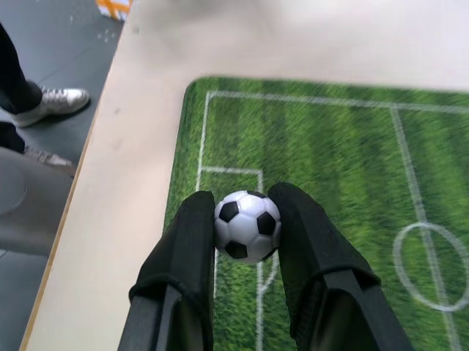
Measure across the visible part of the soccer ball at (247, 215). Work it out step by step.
Physical span ≈ 2.1 cm
Edges: (247, 191), (247, 262)
Span in pixels = 262 − 191 = 71 px
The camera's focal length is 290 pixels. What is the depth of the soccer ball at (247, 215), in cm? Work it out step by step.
Depth = focal length × physical span ÷ span in pixels = 290 × 2.1 ÷ 71 = 8.6 cm
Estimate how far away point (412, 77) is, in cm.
17.6
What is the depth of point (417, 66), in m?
0.181
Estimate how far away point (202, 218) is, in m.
0.078
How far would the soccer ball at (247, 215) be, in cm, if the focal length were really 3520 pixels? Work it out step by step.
Depth = focal length × physical span ÷ span in pixels = 3520 × 2.1 ÷ 71 = 104.1 cm
